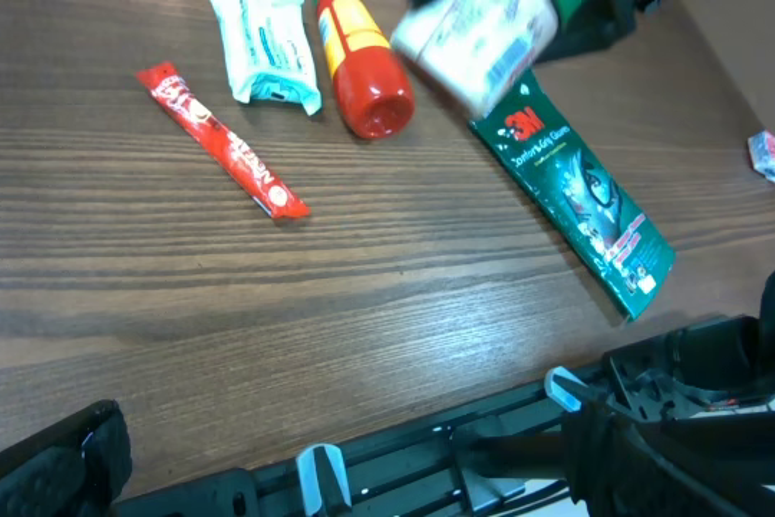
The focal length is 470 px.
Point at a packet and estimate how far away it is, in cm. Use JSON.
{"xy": [267, 49], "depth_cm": 35.7}
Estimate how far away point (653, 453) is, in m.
0.071
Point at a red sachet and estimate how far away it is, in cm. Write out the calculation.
Pixel: (228, 150)
Edges: (151, 68), (292, 217)
Size in the image = sqrt((292 - 151)^2 + (217 - 68)^2) = 205 px
Actual size: about 14.8 cm
Depth = focal length * actual size / size in the image = 470 * 14.8 / 205 = 33.9 cm
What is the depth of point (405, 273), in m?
0.366
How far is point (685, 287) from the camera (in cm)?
50.3
